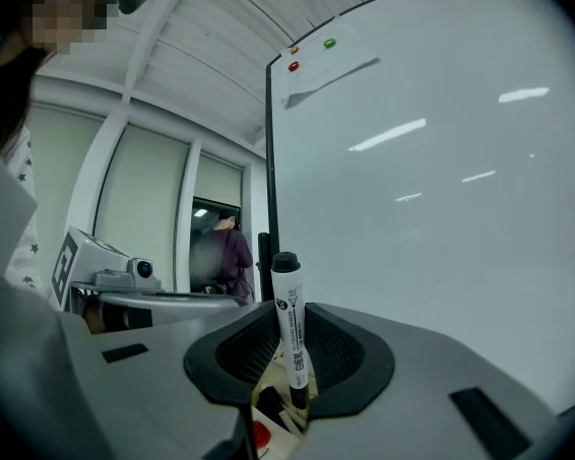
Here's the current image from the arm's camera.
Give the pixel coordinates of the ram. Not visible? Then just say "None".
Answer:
None
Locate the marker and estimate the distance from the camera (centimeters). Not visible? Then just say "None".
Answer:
(289, 291), 6.8 cm
